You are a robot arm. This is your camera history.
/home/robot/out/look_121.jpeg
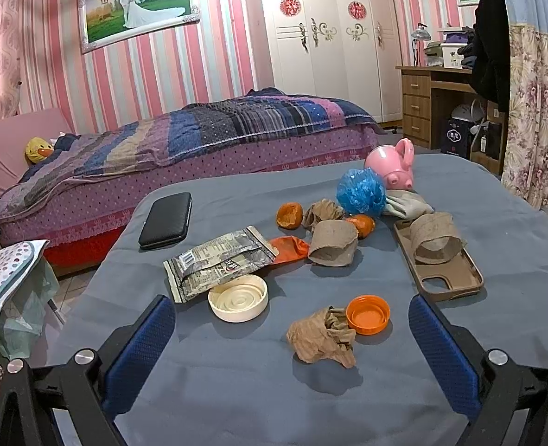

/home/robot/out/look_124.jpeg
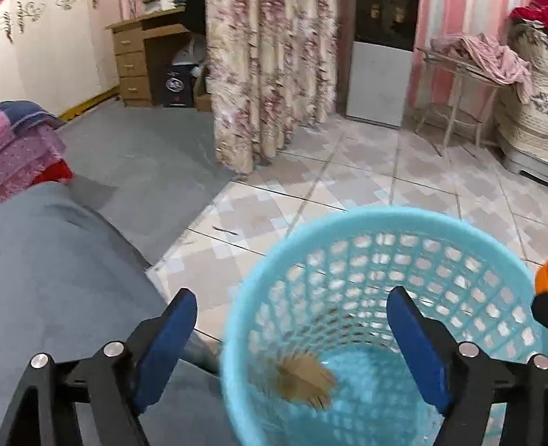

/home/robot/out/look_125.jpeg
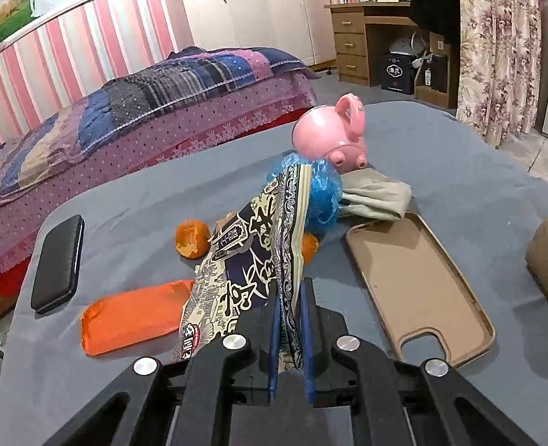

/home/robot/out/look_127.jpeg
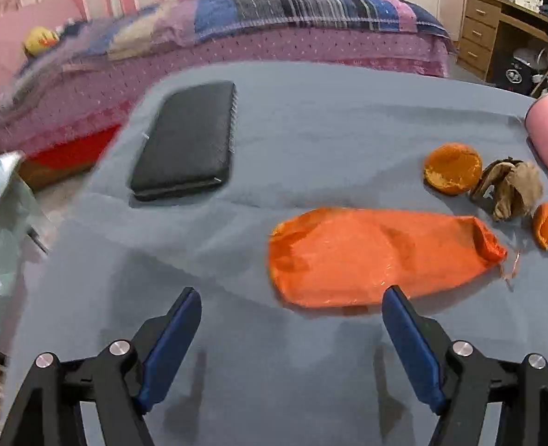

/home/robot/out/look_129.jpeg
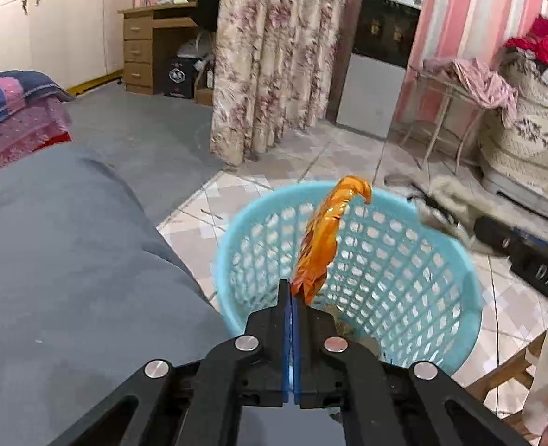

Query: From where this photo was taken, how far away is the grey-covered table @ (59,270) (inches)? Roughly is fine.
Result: Maybe 8 in.
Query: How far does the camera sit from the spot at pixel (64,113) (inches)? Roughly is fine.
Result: Approximately 36 in.
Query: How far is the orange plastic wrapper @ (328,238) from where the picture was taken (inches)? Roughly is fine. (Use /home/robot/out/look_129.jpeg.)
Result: The camera is 4 in from the orange plastic wrapper @ (328,238).
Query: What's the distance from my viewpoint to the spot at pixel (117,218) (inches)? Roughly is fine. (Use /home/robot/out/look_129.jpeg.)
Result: 10 in, roughly.
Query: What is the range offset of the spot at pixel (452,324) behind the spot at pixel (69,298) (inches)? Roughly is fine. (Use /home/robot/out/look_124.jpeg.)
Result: Depth difference is 3 in.
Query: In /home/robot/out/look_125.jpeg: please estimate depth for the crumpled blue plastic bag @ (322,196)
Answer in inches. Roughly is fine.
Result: It's about 9 in away.
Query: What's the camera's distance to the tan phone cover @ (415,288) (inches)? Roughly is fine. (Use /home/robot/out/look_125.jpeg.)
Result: Close to 8 in.
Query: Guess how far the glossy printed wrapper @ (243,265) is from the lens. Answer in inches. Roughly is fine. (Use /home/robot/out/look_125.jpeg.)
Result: It's roughly 5 in from the lens.
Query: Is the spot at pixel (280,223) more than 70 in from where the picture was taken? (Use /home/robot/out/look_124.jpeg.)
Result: no
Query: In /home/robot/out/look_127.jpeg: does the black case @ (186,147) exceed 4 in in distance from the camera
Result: yes
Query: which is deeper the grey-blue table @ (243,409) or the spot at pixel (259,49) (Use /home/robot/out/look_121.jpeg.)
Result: the spot at pixel (259,49)
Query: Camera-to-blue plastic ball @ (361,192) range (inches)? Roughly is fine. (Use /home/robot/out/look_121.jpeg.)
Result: About 14 in.
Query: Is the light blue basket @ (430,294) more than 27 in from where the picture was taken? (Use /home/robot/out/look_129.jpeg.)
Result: no
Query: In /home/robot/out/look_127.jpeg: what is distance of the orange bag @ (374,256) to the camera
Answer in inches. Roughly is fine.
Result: 6 in, roughly.
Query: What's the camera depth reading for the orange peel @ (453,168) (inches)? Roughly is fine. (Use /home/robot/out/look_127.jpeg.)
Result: Roughly 7 in from the viewpoint.
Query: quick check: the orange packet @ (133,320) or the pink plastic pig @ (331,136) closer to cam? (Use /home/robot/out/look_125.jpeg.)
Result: The orange packet is closer to the camera.
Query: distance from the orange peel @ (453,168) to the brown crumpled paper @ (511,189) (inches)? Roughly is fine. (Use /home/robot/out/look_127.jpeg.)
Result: 2 in or so.
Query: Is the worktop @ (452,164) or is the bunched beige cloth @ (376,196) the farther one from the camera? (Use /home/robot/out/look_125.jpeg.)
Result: It's the worktop.
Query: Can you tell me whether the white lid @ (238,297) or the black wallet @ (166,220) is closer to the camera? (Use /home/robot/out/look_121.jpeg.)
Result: The white lid is closer.
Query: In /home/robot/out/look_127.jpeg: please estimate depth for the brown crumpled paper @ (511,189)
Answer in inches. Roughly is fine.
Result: Close to 6 in.
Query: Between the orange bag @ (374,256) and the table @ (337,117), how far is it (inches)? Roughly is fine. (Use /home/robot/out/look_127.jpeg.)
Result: My estimate is 6 in.
